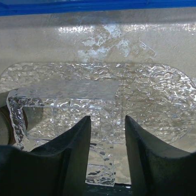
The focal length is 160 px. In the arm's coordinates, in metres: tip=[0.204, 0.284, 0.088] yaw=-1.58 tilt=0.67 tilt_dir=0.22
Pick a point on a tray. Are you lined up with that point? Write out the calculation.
Tray: at (158, 98)
Going straight down, the gripper lands at: (107, 119)
Gap right in the image ~ 0.054 m
Gap up in the image ~ 0.004 m
Image right, in the arm's axes = (cos(yaw), sin(yaw)) = (cos(-1.58), sin(-1.58)) = (-0.009, -1.000)
Image up, in the arm's axes = (-sin(yaw), cos(yaw)) = (1.000, -0.009)
Move = gap right * image right + gap up * image up = 0.054 * (-0.009, -1.000) + 0.004 * (1.000, -0.009) = (0.004, -0.054) m
New position = tip + move = (0.204, 0.284) + (0.004, -0.054) = (0.208, 0.230) m
Distance to move = sqrt(0.004**2 + (-0.054)**2) = 0.054 m
Lined up (within 0.02 m)? 0.054 >= 0.02, so no
